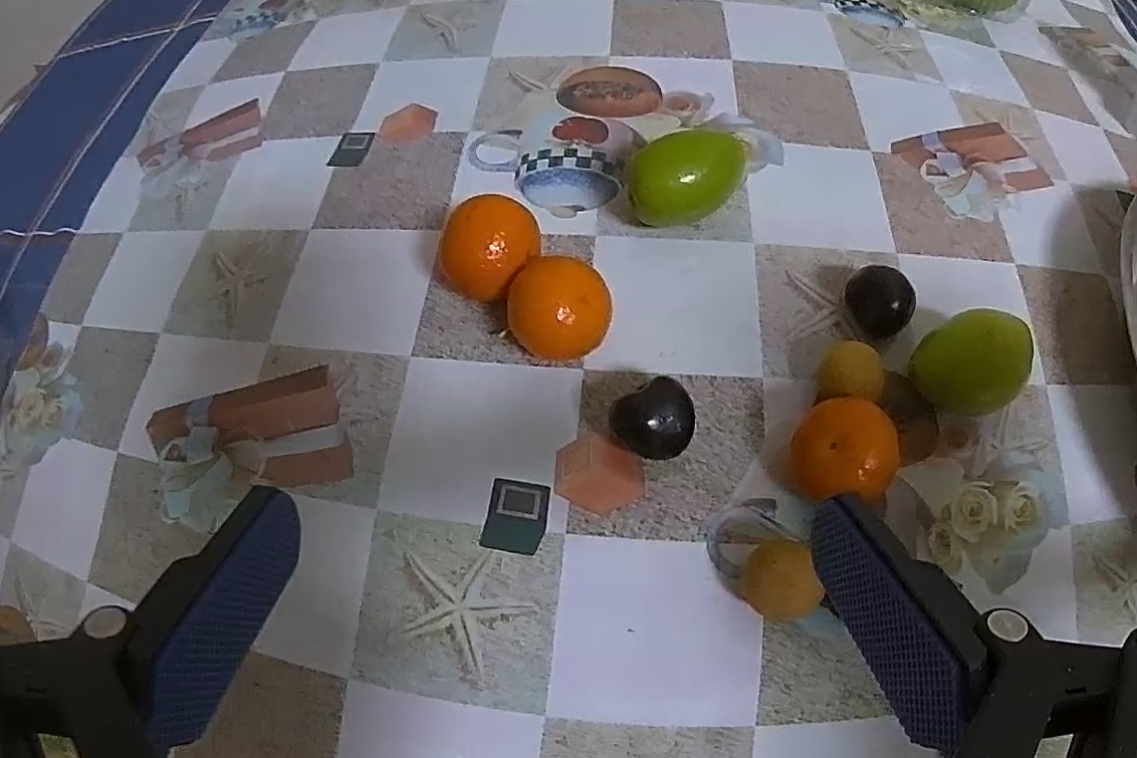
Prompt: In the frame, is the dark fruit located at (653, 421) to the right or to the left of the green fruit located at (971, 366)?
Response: left

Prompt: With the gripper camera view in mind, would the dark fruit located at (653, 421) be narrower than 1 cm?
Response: No

